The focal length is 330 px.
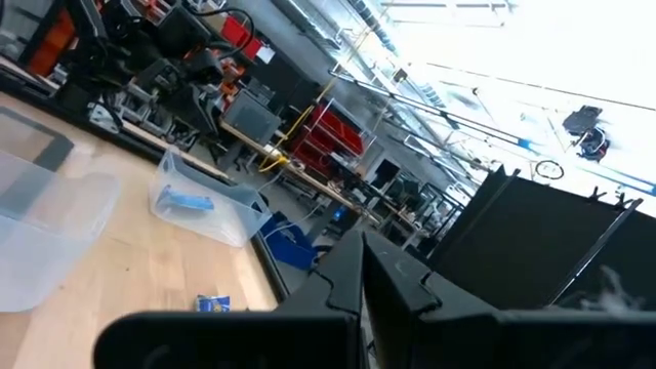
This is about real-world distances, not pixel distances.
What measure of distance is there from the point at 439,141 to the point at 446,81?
96.0cm

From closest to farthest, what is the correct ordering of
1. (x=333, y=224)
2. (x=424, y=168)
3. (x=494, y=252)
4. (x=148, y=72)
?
(x=148, y=72) < (x=494, y=252) < (x=333, y=224) < (x=424, y=168)

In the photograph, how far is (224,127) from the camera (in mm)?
2209

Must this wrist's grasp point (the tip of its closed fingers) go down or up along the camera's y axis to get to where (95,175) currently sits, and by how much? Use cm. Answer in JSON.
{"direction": "up", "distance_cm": 3.0}

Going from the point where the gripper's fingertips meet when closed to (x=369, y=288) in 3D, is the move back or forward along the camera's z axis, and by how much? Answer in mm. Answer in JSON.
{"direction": "back", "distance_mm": 20}

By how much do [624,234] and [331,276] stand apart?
202.6cm

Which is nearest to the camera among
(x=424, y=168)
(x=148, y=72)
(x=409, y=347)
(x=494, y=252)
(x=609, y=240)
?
(x=409, y=347)

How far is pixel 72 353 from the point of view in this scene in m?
0.255

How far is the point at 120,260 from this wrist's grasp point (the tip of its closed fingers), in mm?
372

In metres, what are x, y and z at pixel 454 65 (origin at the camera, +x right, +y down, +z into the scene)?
(1.638, -1.591, 4.333)

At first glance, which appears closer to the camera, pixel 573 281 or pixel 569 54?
pixel 573 281

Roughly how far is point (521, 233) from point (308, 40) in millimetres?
3717

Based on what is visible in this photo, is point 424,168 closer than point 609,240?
No

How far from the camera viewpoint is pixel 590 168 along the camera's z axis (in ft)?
11.710

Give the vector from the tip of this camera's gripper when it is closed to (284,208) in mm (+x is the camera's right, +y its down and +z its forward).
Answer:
(-515, 229, 3590)

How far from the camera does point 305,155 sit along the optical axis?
14.479 feet

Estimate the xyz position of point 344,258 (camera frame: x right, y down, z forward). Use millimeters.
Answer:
(4, 18, 81)

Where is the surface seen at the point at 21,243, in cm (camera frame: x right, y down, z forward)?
(-20.8, 3.8, 22.1)

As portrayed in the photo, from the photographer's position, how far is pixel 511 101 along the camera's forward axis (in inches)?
160.02

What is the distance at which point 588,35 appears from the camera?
286.5 centimetres

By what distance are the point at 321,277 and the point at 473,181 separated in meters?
5.766

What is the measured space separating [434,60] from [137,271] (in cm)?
485.6

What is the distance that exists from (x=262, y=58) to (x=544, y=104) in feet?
10.746

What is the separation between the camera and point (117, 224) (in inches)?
16.76

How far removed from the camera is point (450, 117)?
481.1 cm

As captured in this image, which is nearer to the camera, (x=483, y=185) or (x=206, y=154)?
(x=483, y=185)

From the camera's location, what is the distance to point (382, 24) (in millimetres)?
4405
